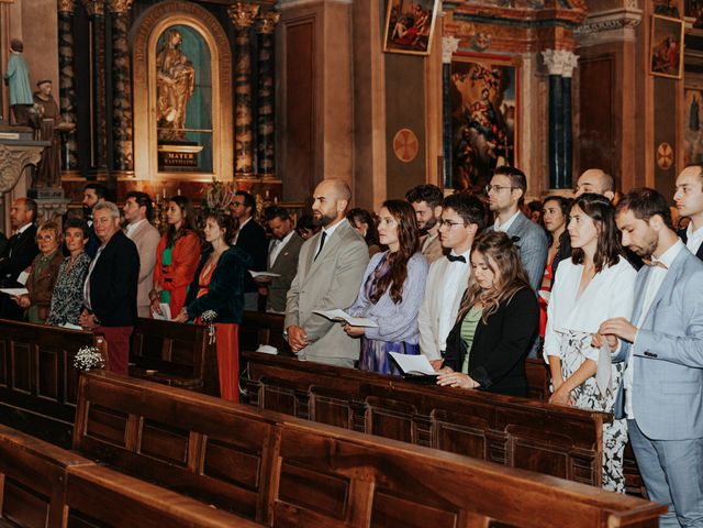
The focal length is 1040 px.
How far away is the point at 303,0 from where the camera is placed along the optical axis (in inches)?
599

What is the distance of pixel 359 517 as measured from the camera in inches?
133

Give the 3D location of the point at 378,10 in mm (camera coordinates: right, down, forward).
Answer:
(386, -3631, 14883)

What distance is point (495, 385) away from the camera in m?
4.91

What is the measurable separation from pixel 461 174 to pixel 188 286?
33.4 feet

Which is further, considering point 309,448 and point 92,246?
point 92,246

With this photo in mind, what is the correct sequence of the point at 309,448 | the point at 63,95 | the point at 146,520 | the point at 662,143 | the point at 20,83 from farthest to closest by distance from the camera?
the point at 662,143
the point at 63,95
the point at 20,83
the point at 309,448
the point at 146,520

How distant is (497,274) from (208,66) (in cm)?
1123

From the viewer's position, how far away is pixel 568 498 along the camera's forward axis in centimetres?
270

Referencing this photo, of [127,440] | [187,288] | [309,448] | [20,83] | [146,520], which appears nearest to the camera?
[146,520]

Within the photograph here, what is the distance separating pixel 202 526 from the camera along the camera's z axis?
105 inches

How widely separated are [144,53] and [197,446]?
37.4 ft

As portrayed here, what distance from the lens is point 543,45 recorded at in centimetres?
1908

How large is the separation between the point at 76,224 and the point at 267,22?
8495 mm

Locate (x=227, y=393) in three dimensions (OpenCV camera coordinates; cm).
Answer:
(-93, 97, 779)

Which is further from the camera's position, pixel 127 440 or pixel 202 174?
pixel 202 174

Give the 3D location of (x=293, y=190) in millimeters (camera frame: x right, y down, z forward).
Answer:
(-862, -1092, 15516)

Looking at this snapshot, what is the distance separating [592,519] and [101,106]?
1255cm

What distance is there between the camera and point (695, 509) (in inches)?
170

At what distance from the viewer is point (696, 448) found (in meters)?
4.35

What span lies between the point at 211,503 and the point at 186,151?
11.5 metres

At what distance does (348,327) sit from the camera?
19.7 feet

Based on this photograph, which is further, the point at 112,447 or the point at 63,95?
the point at 63,95
